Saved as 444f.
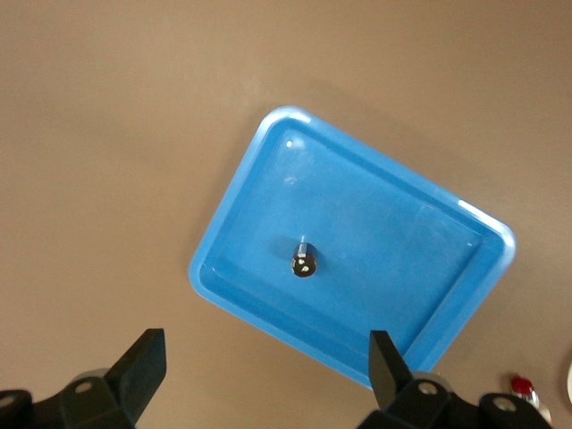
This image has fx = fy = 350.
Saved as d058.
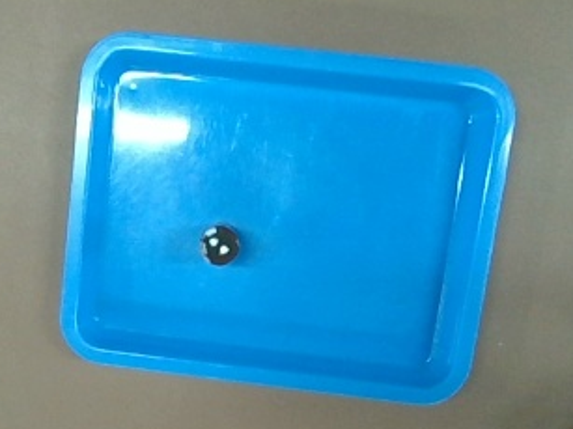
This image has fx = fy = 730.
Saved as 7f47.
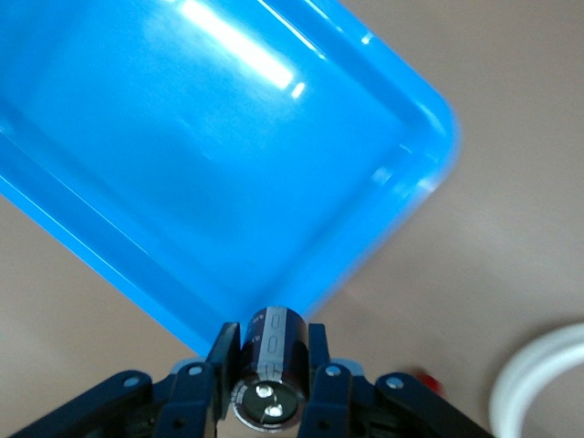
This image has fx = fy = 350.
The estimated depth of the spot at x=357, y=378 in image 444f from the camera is 0.448 m.
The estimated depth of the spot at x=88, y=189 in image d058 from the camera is 0.571 m.
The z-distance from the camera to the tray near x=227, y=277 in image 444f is 0.467 m.
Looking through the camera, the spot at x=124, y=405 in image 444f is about 0.111 m away.
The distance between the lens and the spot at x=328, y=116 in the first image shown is 0.416 m.
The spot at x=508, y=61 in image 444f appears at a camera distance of 0.388 m.
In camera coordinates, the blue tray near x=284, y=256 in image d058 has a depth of 0.608 m.
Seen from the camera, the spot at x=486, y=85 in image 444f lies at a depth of 0.395 m.
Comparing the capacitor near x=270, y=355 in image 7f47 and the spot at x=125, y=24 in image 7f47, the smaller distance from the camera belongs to the capacitor near x=270, y=355 in image 7f47.
